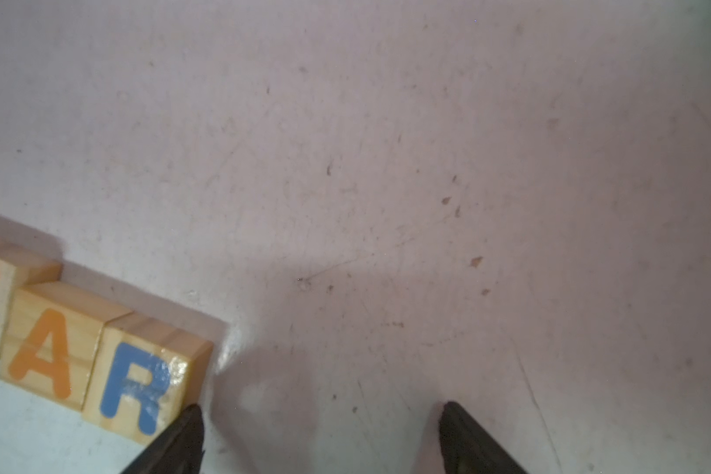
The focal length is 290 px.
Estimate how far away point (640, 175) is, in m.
0.09
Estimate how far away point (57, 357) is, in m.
0.09
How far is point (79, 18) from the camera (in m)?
0.10
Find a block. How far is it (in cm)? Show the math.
Pixel: (57, 319)
Endpoints: (8, 320), (94, 356)
Span in pixels = sqrt((94 - 8)^2 + (356 - 320)^2) = 93 px
Physical span: about 3.0 cm
Distance = focal length * physical span / span in pixels = 290 * 3.0 / 93 = 9.4 cm
